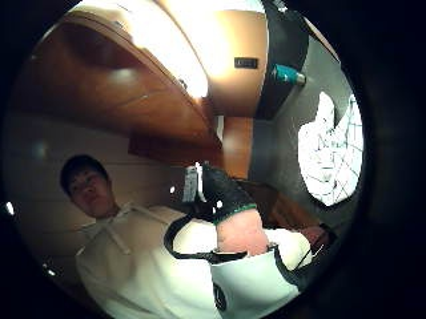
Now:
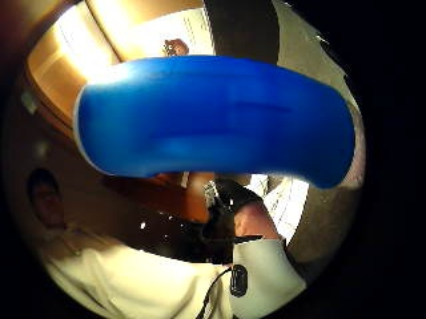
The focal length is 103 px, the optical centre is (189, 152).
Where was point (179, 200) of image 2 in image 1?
[215, 156]
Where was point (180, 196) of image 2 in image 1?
[216, 151]
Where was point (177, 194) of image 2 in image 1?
[213, 150]
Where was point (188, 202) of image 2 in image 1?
[225, 158]
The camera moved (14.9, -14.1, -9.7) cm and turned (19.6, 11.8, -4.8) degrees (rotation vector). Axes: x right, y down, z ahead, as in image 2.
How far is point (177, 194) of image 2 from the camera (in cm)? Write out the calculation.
Same point in image 1: (213, 150)
Lens distortion: small
Without the rotation = (213, 150) rotated by (-19.6, -11.8, 4.8) degrees = (190, 187)
Parallax in x = 190 - 177 = 13 px
Pixels from centre = 190 - 189 = 1 px
Depth = (focal length * move right - pixels from centre * move ahead) / parallax = (103 * 14.9 - 1 * (-9.7)) / 13 = (1534.7 - (-9.7)) / 13 = 1544.4 / 13 = 118.8 cm
